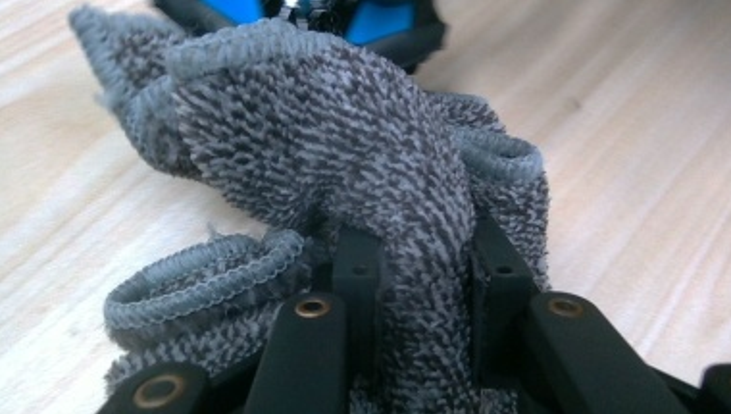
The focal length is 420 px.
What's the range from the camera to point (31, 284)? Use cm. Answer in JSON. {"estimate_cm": 10.5}
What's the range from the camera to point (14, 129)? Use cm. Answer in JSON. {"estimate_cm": 11.4}
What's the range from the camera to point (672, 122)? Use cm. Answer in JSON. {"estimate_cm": 14.7}
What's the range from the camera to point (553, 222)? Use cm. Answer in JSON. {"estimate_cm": 13.0}
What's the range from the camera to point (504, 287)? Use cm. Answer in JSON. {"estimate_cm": 6.8}
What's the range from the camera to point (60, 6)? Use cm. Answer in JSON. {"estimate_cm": 12.4}
